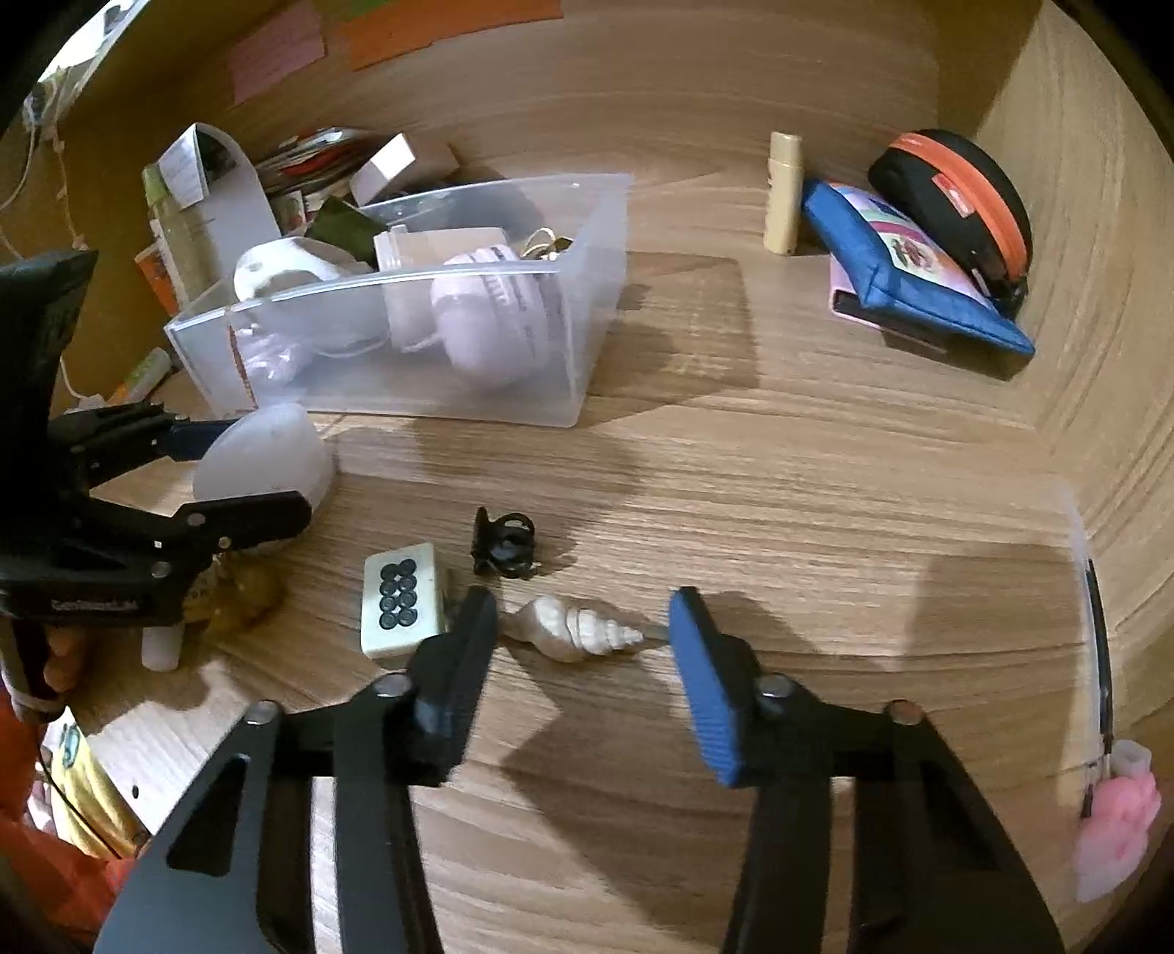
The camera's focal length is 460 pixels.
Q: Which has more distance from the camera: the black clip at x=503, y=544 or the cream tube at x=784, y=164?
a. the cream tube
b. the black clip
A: a
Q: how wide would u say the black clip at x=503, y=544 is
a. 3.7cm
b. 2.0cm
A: b
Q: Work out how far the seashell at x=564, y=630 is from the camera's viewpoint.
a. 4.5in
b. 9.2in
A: a
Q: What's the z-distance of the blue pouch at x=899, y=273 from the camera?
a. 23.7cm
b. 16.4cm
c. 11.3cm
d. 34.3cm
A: b
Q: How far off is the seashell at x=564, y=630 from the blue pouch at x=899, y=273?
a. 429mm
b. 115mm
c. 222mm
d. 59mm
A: c
